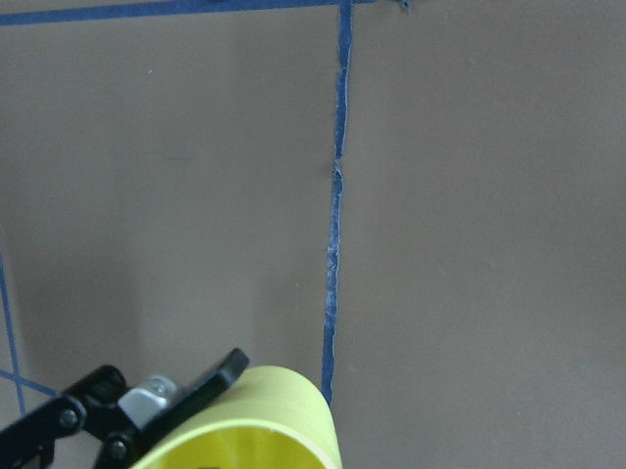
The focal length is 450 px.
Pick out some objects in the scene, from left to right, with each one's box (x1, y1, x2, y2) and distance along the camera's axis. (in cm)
blue tape: [20, 378, 59, 397], 51.5 cm
blue tape: [322, 0, 353, 405], 30.2 cm

